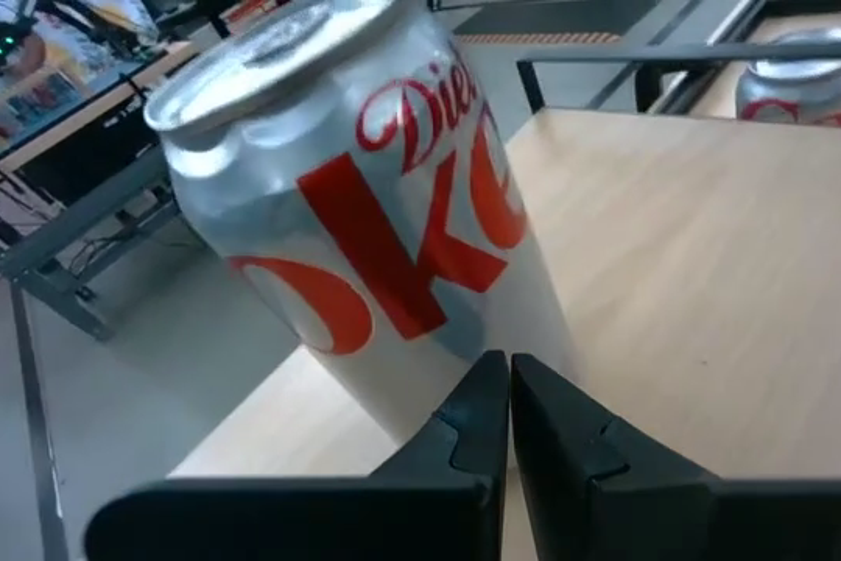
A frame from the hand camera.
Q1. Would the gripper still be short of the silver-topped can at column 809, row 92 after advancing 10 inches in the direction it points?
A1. No.

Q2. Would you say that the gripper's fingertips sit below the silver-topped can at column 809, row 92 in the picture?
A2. Yes.

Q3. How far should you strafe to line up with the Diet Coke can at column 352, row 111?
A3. 29 millimetres to the left.

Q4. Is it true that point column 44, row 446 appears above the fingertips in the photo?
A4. No.

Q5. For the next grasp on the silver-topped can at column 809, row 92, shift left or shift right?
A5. Right.

